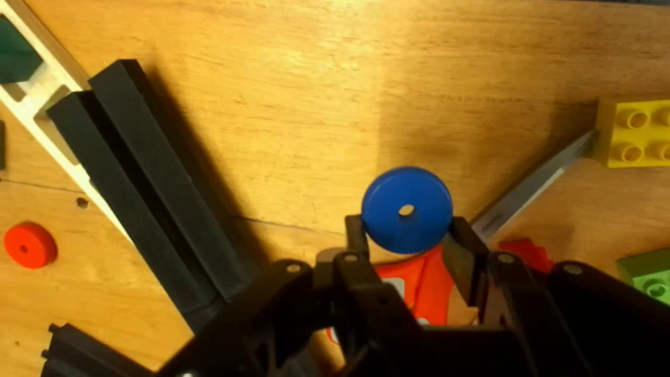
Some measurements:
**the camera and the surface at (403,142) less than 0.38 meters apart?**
yes

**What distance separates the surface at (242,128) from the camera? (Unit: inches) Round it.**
Approximately 9 inches.

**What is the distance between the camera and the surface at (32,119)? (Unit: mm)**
Its depth is about 253 millimeters.

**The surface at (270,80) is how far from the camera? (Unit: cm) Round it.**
Close to 23 centimeters.

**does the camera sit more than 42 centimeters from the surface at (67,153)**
no

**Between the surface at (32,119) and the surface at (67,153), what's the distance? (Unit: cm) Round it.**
Roughly 3 centimeters.

